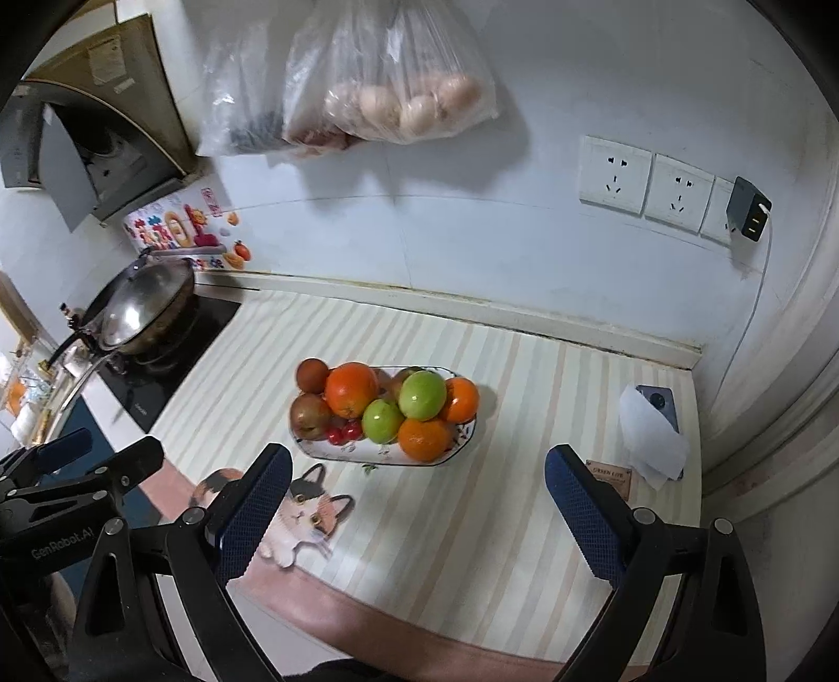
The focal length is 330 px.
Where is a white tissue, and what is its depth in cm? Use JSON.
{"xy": [659, 450], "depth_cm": 33.5}
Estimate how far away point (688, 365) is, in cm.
42.4
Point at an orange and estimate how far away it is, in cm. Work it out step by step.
Location: (423, 441)
Opposite edges: (397, 440), (452, 440)
Size in pixels = 452 - 397 = 55 px
Physical size ≈ 6.8 cm
Depth = focal length × physical size / size in pixels = 330 × 6.8 / 55 = 40.8 cm
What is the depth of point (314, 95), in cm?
25.0
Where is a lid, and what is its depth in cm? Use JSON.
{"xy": [150, 289], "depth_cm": 53.2}
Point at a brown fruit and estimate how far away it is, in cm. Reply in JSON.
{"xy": [313, 372], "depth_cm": 45.2}
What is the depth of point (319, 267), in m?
0.630
